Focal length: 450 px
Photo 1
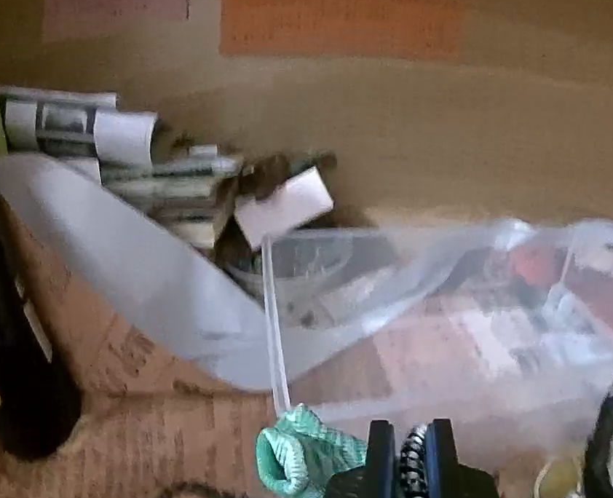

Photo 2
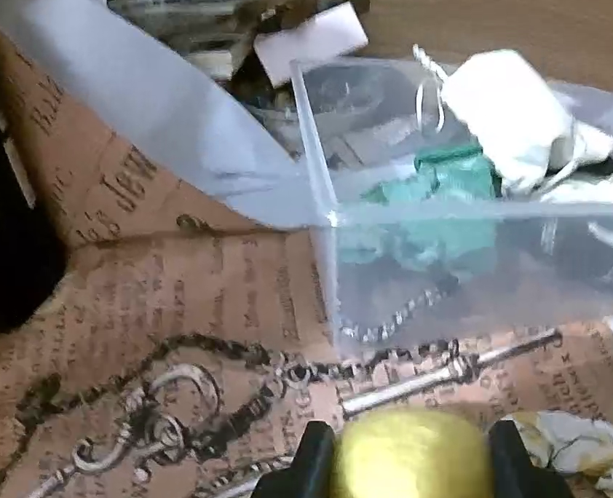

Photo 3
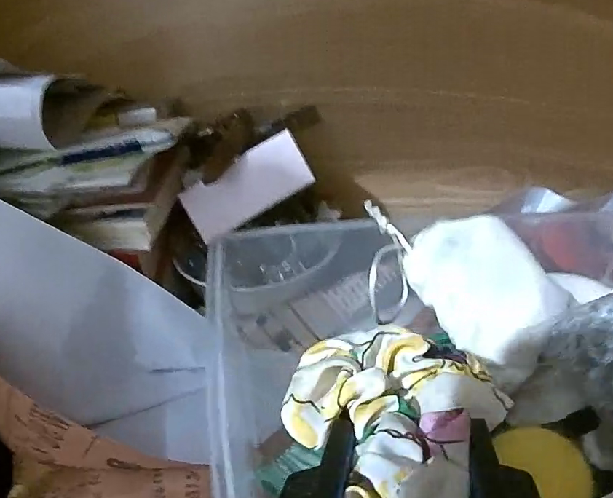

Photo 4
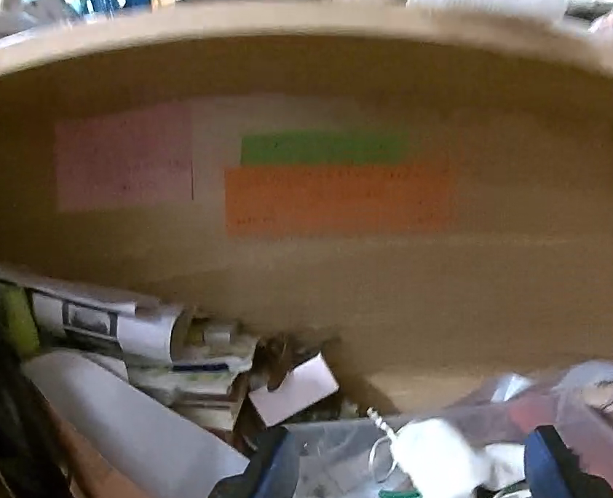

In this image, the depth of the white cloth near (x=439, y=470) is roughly 26.4 cm.
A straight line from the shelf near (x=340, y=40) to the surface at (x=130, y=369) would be 25.6 cm long.
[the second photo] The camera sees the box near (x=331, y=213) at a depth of 12.9 cm.
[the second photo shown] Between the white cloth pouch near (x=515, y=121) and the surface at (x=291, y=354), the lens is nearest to the surface at (x=291, y=354).
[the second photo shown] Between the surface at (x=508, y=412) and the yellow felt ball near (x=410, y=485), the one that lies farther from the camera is the surface at (x=508, y=412).
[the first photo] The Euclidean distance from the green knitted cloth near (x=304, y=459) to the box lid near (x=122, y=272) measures 19.2 cm.
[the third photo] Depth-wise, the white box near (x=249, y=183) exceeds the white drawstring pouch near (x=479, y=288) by 7.5 cm.
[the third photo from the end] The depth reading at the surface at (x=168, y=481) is 13.6 cm.
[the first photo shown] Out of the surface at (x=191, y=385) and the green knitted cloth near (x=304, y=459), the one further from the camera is the surface at (x=191, y=385).
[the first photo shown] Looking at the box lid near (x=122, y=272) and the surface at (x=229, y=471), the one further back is the box lid near (x=122, y=272).
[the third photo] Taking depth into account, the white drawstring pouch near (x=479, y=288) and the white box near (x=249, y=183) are 13.7 cm apart.
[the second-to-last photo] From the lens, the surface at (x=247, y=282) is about 23.2 cm away.
